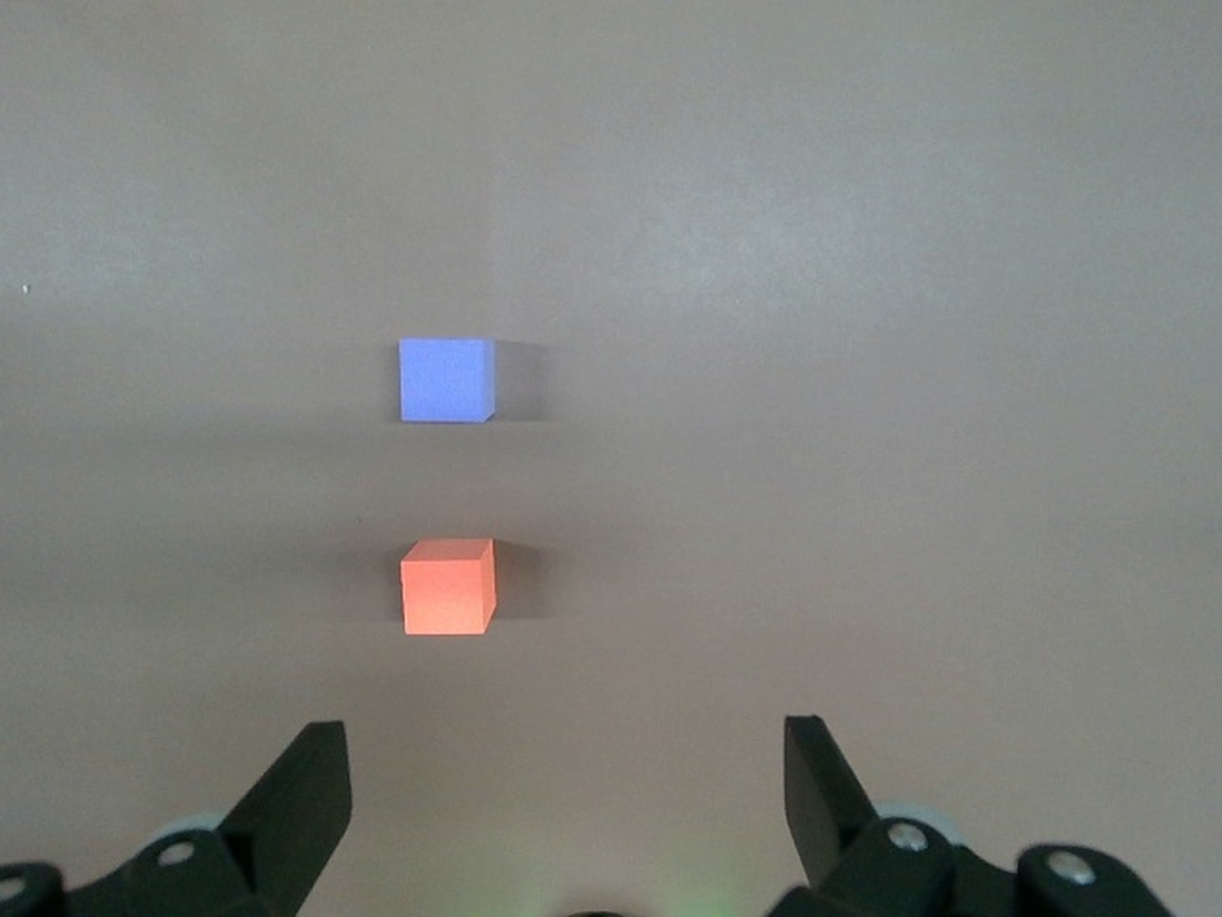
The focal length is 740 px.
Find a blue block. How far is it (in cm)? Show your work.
Position in the image: (447, 373)
Endpoints: (401, 380), (493, 380)
Size in pixels = 493 - 401 = 92 px
True size ≈ 6.6 cm
Depth = focal length · true size / size in pixels = 740 · 6.6 / 92 = 53.1 cm
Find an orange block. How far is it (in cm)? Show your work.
Position in the image: (447, 574)
Endpoints: (448, 539), (448, 633)
Size in pixels = 633 - 539 = 94 px
True size ≈ 7.6 cm
Depth = focal length · true size / size in pixels = 740 · 7.6 / 94 = 59.8 cm
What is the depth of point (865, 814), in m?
0.113
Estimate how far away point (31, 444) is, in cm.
60.7
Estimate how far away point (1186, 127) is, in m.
0.556
